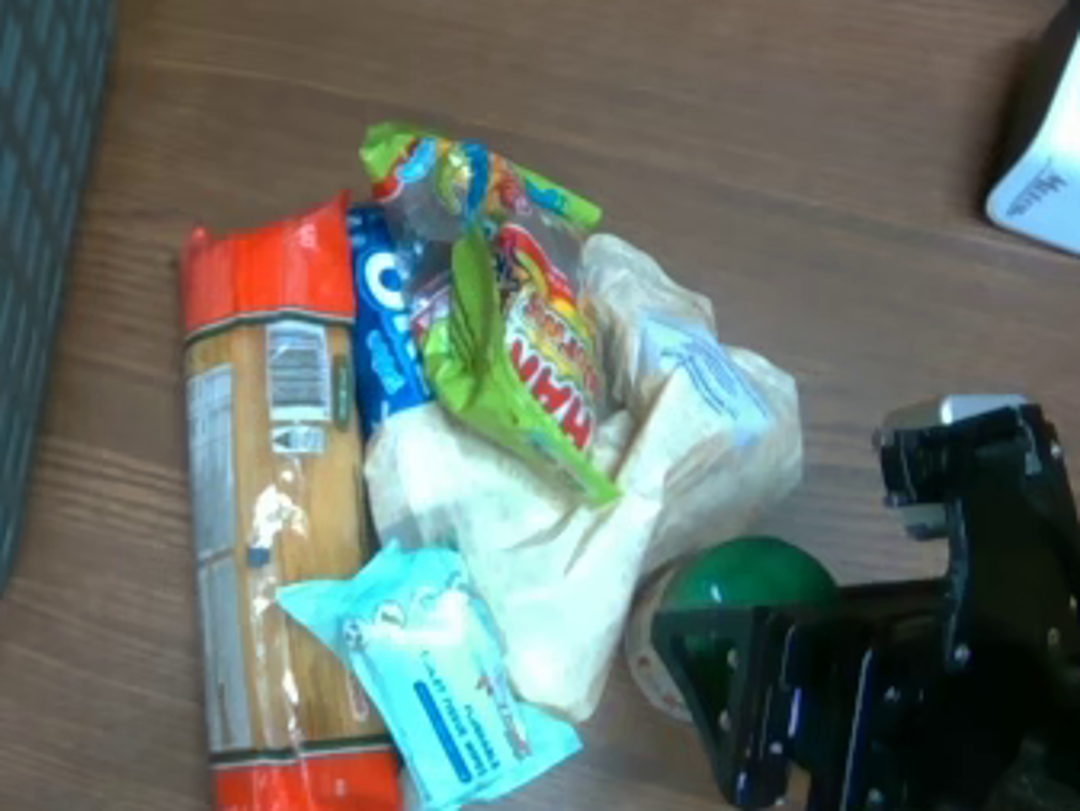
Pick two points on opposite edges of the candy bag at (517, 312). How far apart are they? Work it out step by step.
Physical size ≈ 14.0 cm
Endpoints: (469, 146), (565, 475)
Size in the image = √((565 - 469)² + (475 - 146)²) = 343 px
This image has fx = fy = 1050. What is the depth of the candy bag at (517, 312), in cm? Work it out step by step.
Distance = focal length × physical size / size in the image = 1050 × 14.0 / 343 = 42.9 cm
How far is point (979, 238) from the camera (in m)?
0.52
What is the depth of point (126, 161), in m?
0.52
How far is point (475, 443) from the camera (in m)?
0.44
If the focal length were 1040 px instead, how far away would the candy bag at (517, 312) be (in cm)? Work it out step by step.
Distance = focal length × physical size / size in the image = 1040 × 14.0 / 343 = 42.4 cm
